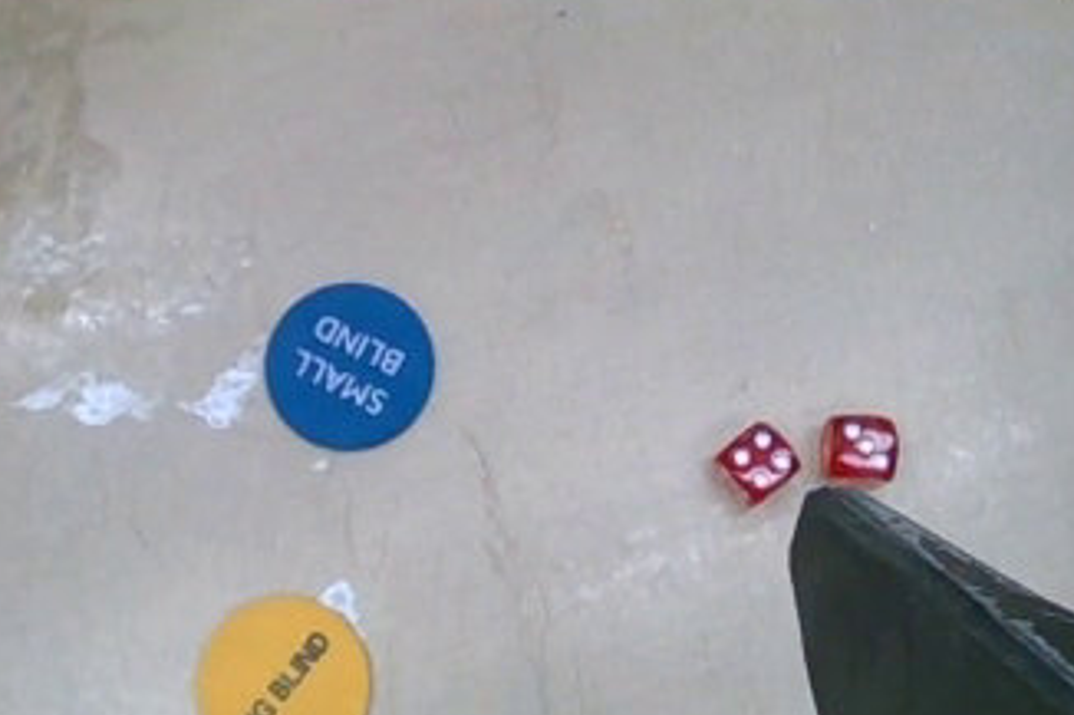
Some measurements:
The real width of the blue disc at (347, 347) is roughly 4.9 cm.
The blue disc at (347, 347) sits 41.3 cm from the camera.
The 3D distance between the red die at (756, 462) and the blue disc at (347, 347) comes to 12.0 cm.
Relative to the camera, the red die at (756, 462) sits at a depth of 38.6 cm.
